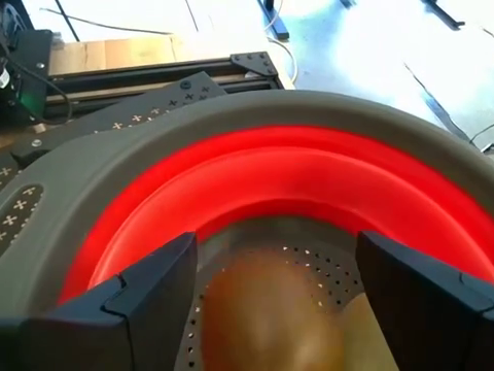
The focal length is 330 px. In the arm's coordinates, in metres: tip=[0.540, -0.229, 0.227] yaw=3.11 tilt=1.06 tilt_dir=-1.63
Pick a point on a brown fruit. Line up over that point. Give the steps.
Brown fruit: pixel (271, 331)
Where the gripper would land: (275, 278)
Error right in the picture: about -0.002 m
Error up in the picture: about -0.021 m
Picture right, in the arm's axes = (cos(yaw), sin(yaw)) = (cos(3.11), sin(3.11)) = (-1.000, 0.032)
Picture up, in the arm's axes = (-sin(yaw), cos(yaw)) = (-0.032, -1.000)
Move = error right * picture right + error up * picture up = -0.002 * (-1.000, 0.032) + (-0.021) * (-0.032, -1.000) = (0.003, 0.021) m
Goal = tip + move = (0.540, -0.229) + (0.003, 0.021) = (0.543, -0.208) m
Distance to move = sqrt(0.003^2 + 0.021^2) = 0.021 m
Lined up before the move (within 0.02 m)? 0.021 >= 0.02, so no
